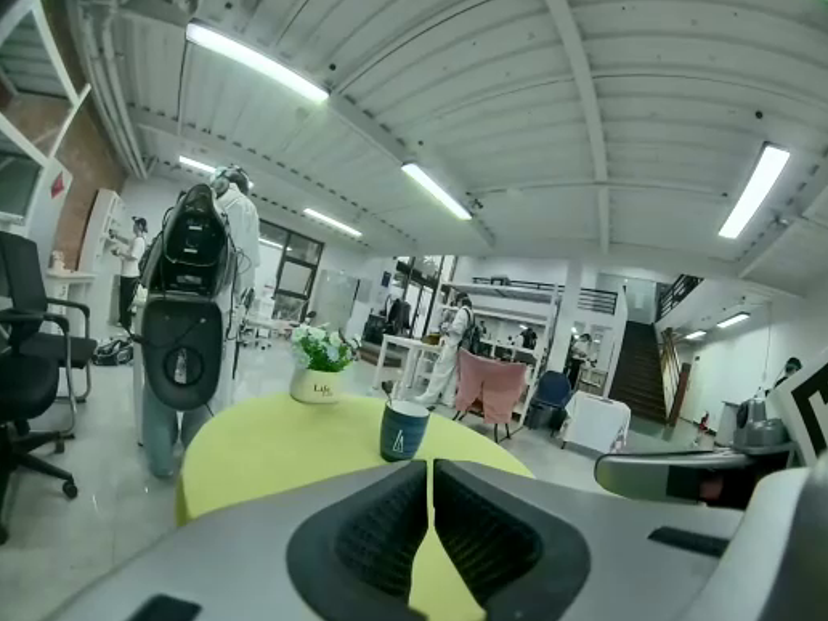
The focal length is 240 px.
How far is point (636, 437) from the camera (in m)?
3.069
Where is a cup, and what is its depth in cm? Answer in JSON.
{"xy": [401, 432], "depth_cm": 37.9}
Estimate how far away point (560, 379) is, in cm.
325.3
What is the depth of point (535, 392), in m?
3.276
